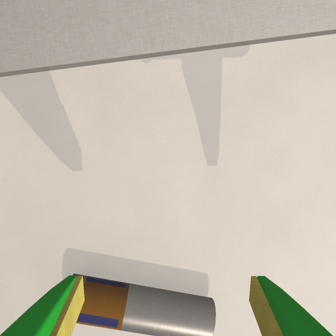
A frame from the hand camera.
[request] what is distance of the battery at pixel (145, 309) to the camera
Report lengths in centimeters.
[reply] 14.2 centimeters
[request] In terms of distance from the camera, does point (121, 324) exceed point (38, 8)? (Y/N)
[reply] N
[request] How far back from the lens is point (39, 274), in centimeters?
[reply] 15.7 centimeters
